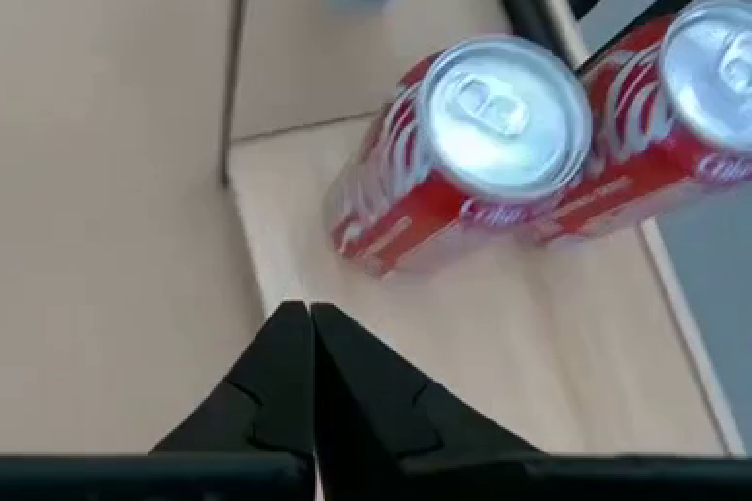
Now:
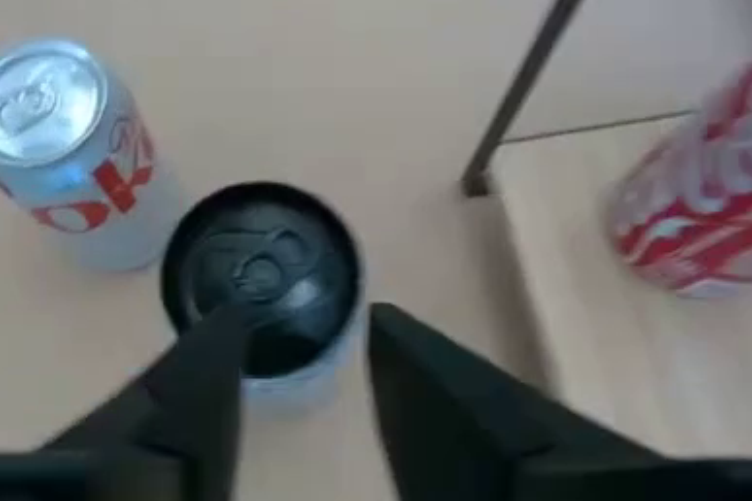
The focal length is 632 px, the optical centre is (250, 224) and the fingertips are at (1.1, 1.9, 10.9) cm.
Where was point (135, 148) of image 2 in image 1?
out of view
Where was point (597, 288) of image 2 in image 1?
[320, 275]
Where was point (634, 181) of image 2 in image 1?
[337, 184]
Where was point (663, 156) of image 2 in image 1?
[349, 165]
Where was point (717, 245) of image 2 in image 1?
[386, 247]
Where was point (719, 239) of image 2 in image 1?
[386, 242]
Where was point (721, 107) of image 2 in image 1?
[369, 136]
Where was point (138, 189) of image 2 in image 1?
out of view
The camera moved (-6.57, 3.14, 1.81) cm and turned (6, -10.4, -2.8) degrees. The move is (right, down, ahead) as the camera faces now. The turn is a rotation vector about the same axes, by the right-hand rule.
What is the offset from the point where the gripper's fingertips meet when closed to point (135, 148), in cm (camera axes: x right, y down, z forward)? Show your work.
Match in image 1: out of view, so can't triangulate
Depth by eye ≈ 24.7 cm
Right of the camera = (x - centre x) × depth / focal length = (135 - 250) × 24.7 / 632 = -4.5 cm
Down from the camera = (y - centre y) × depth / focal length = (148 - 224) × 24.7 / 632 = -3.0 cm
From the fingertips = (right, down, depth) - fingertips = (-4.5, -3.0, 24.7) - (1.1, 1.9, 10.9) = (-5.6, -4.9, 13.8) cm
Between the fingers? no
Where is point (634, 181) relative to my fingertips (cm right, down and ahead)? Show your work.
Match in image 1: (337, 184)
Lens distortion: small
Without the rotation = (337, 184) rotated by (-6, 10.4, 2.8) degrees = (459, 257)
Disparity in x = 459 - 634 = -175 px
Pixels from centre = 459 - 250 = 209 px
Depth = (focal length × move right - pixels from centre × move ahead) / disparity = (632 × (-6.57) - 209 × 1.81) / (-175) = (-4152.24 - 378.29) / (-175) = -4530.53 / (-175) = 25.9 cm
Right of the camera ≈ 15.9 cm
Down from the camera ≈ -1.8 cm
From the fingertips = (right, down, depth) - fingertips = (15.9, -1.8, 25.9) - (1.1, 1.9, 10.9) = (14.8, -3.7, 15.0) cm
Between the fingers? no
